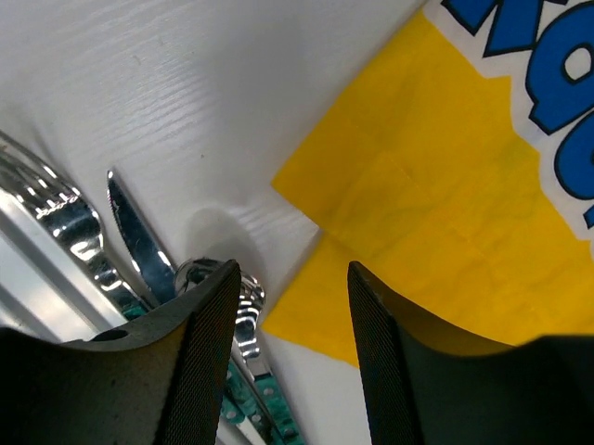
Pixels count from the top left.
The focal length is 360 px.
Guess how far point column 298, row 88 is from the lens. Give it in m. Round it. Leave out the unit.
0.15

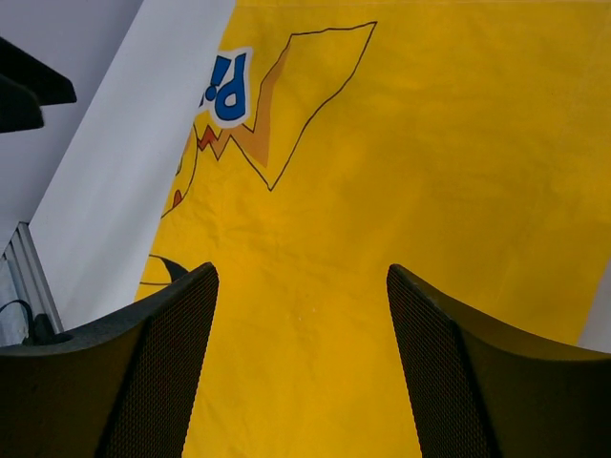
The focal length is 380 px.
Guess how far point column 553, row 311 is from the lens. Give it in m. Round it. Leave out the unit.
0.20

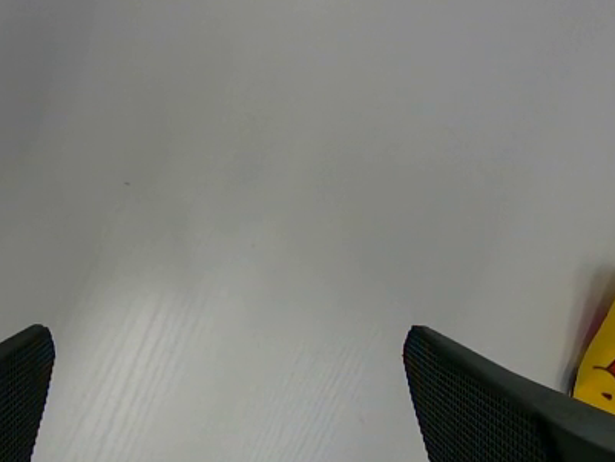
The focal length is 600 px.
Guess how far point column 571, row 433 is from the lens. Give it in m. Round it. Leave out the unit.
0.08

